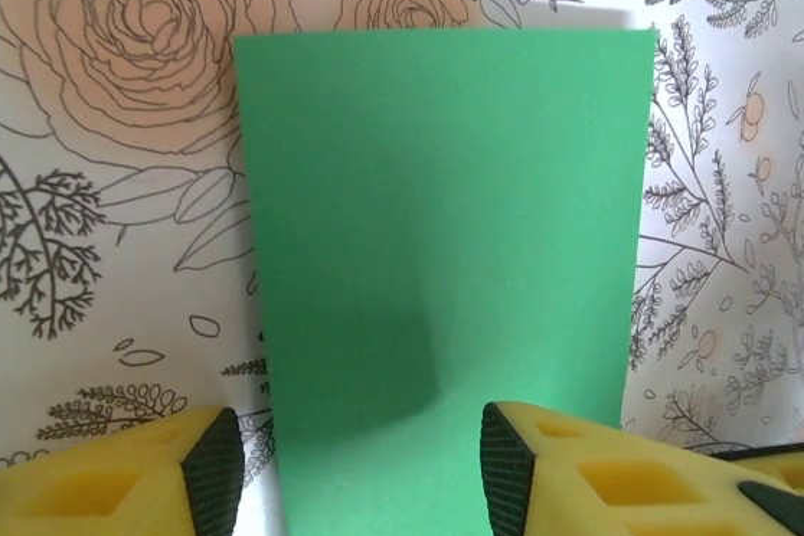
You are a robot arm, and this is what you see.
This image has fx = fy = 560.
Input: In end-effector terms, how much left/right and up/down until the tool tip points at the green paper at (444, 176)? A rough figure will do.
Output: right: 0.02 metres, then up: 0.03 metres
